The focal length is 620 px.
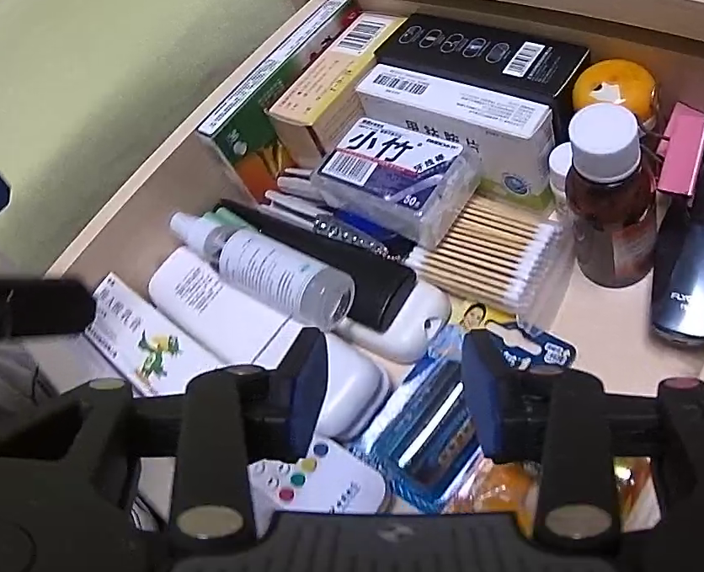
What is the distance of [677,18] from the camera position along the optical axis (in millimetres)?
244

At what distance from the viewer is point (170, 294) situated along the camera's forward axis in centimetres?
36.4

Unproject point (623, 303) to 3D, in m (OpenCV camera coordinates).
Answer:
(0.136, 0.012, 0.299)

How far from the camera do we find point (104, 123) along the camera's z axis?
518 mm

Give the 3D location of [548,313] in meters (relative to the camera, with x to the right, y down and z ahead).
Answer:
(0.098, 0.016, 0.307)

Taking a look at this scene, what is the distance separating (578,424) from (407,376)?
229 mm

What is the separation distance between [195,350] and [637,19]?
0.271 metres

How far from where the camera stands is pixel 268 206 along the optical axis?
39.9 centimetres

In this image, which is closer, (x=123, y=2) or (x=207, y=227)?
(x=207, y=227)

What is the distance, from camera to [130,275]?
37.3 centimetres

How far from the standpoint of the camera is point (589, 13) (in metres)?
0.275

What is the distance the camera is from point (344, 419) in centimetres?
28.6

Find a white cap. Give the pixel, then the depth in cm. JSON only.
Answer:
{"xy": [605, 137], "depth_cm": 23.4}

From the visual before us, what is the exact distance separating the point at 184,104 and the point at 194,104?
0.010 m

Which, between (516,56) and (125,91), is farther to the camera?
(125,91)

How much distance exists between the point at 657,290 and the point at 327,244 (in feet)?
0.574

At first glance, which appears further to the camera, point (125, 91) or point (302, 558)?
point (125, 91)

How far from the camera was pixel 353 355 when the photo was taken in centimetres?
29.8

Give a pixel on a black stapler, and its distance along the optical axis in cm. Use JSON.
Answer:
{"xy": [689, 274], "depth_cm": 26.4}
